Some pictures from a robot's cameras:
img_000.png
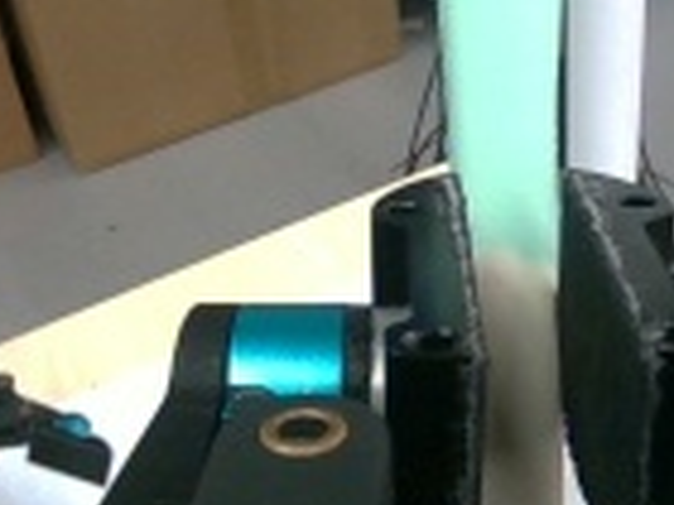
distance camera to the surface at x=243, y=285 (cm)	72
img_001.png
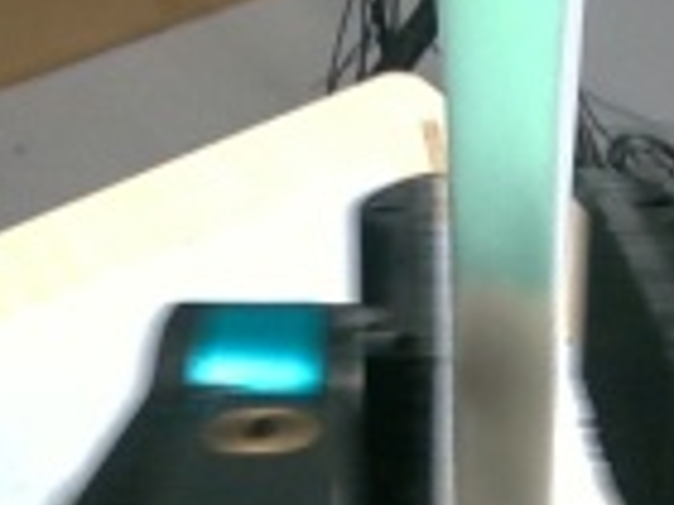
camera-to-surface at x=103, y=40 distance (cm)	203
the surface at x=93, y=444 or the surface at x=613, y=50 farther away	surface at x=613, y=50
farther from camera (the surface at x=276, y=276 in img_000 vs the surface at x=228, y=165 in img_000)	surface at x=228, y=165 in img_000
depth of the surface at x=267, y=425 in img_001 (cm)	7
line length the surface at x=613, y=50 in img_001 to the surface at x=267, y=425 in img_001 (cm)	194
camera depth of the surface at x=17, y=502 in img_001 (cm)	50
